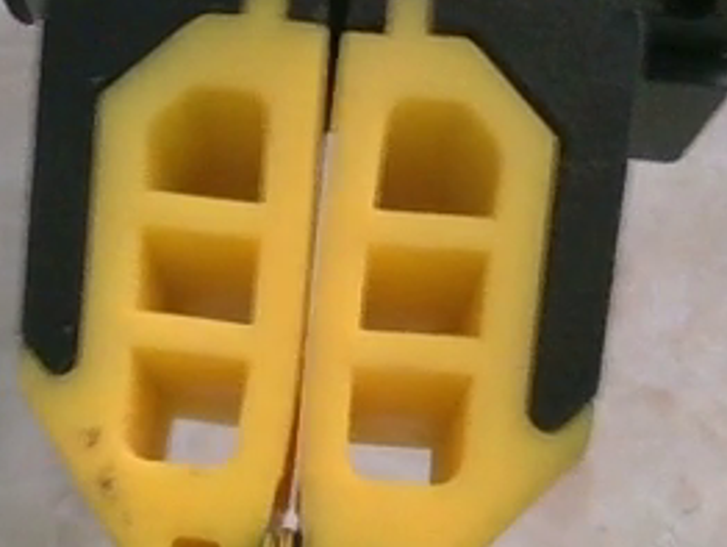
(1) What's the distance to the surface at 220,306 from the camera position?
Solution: I'd estimate 0.108 meters.
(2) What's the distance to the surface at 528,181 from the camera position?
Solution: I'd estimate 0.097 meters.
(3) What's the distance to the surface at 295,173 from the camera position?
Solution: I'd estimate 0.096 meters.
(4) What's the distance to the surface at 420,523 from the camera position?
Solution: I'd estimate 0.098 meters.
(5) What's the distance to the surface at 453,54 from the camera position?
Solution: I'd estimate 0.096 meters.
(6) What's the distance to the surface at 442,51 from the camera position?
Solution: I'd estimate 0.096 meters.
